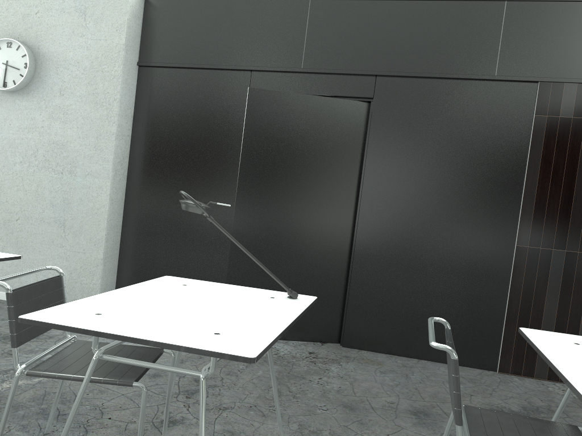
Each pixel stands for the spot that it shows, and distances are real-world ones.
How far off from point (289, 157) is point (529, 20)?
1.86m

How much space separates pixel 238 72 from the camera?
386cm

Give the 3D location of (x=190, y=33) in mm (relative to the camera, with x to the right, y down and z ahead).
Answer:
(-784, -1445, 3937)

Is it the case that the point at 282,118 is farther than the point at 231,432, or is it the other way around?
the point at 282,118

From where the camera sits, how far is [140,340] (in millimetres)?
1319

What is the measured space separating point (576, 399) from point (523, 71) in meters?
2.13

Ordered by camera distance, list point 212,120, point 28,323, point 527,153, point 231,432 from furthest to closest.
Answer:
1. point 212,120
2. point 527,153
3. point 231,432
4. point 28,323

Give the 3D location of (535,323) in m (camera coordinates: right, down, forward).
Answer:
(1.64, 0.71, 3.39)

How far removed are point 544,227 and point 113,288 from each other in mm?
3246

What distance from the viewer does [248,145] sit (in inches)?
141

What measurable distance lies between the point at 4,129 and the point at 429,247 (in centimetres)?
345

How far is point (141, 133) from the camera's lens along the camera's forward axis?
403cm

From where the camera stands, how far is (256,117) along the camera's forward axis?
11.8ft

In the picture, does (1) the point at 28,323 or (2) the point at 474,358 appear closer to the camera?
(1) the point at 28,323

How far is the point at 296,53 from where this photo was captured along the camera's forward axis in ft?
12.3

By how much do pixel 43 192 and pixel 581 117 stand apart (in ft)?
12.9

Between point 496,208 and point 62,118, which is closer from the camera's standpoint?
point 496,208

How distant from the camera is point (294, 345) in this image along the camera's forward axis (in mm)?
3641

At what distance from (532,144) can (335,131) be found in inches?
52.3

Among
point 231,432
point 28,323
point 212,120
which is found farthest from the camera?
point 212,120

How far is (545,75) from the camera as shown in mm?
3349

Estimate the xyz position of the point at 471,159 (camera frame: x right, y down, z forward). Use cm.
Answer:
(124, -40, 346)

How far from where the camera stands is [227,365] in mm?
3084
